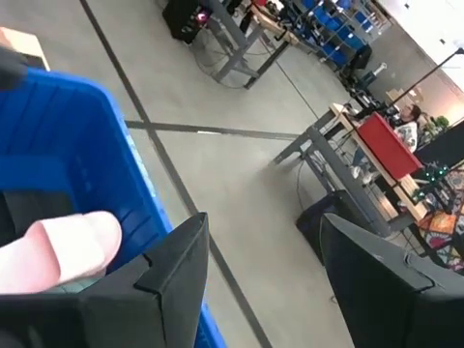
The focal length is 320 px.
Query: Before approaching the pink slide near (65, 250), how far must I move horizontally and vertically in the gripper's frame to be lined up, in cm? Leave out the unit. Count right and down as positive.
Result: (-25.5, 19.8)
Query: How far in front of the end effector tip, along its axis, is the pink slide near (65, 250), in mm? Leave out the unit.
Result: 269
